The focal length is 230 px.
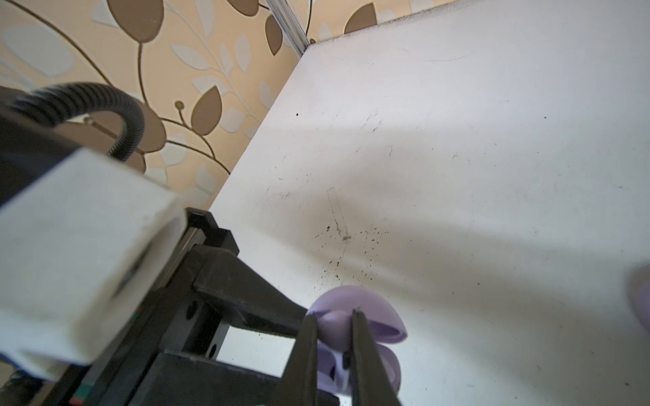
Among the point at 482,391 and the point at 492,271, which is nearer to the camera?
the point at 482,391

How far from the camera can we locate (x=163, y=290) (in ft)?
0.330

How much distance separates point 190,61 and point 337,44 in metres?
0.327

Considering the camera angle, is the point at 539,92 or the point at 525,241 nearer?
the point at 525,241

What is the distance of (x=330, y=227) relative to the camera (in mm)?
312

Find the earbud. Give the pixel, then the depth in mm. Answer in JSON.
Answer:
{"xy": [333, 328], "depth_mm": 88}

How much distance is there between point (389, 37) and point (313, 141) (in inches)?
9.95

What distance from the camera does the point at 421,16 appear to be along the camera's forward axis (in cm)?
43.8

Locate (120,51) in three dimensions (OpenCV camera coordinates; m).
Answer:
(-0.373, -0.239, 0.399)

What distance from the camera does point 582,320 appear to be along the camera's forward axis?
0.544 ft

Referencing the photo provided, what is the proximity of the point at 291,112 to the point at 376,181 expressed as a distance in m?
0.293

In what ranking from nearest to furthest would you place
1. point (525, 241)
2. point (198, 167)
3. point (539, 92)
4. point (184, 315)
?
point (184, 315)
point (525, 241)
point (539, 92)
point (198, 167)

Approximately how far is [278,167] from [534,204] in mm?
372

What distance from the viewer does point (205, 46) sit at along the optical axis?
19.60 inches

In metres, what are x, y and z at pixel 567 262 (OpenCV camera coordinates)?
(0.188, 0.050, 0.184)

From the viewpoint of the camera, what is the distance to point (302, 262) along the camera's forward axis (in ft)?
1.012

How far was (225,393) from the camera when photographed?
8.7 centimetres

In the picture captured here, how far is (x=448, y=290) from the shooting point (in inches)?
8.42
